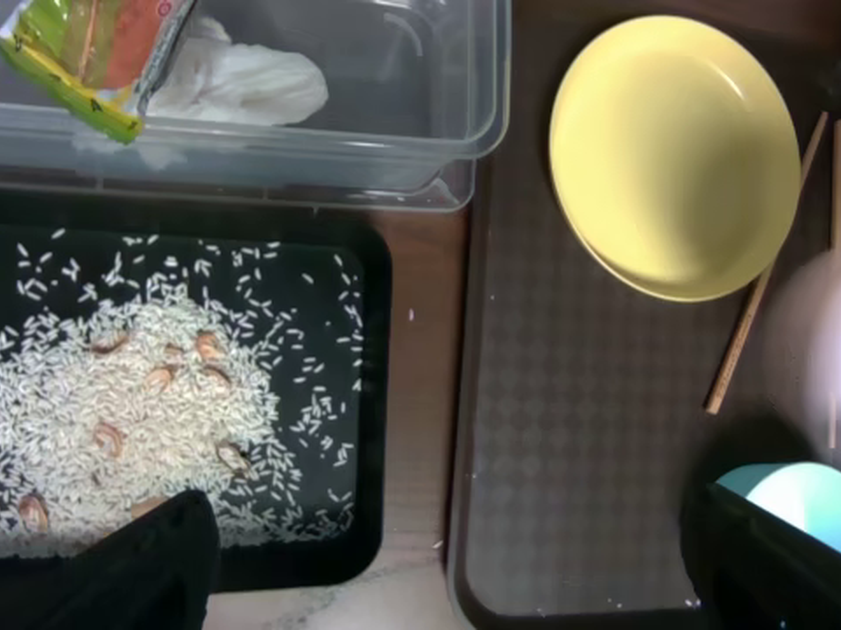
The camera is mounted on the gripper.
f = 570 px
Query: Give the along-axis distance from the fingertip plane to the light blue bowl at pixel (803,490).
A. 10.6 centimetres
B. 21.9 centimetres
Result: B
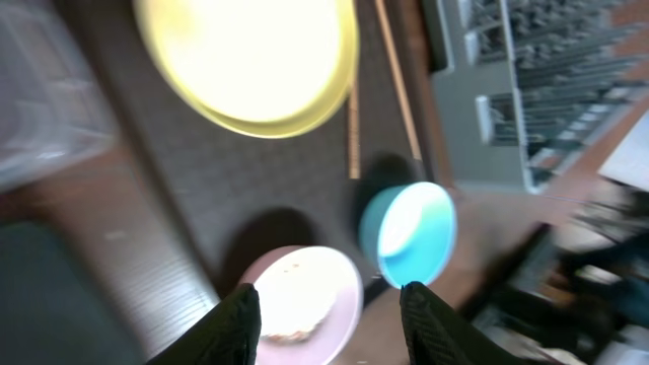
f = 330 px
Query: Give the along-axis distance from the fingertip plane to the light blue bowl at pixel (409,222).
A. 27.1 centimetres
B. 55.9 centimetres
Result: A
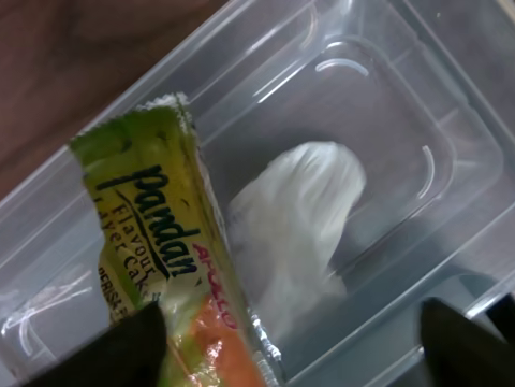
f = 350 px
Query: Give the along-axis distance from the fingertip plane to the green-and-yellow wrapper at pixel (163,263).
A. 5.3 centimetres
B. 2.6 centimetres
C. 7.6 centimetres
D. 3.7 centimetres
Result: B
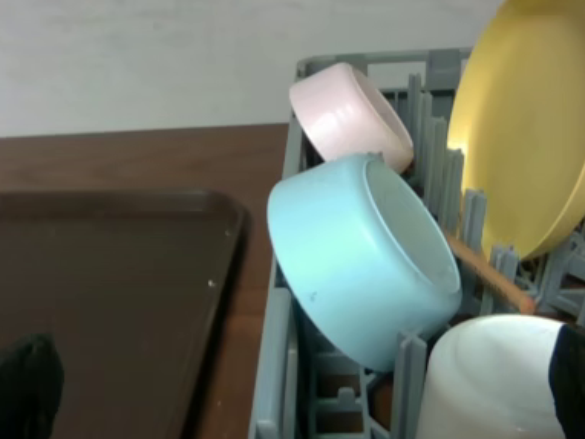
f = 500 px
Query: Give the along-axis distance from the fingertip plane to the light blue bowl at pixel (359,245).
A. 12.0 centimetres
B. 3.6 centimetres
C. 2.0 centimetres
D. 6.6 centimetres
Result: A
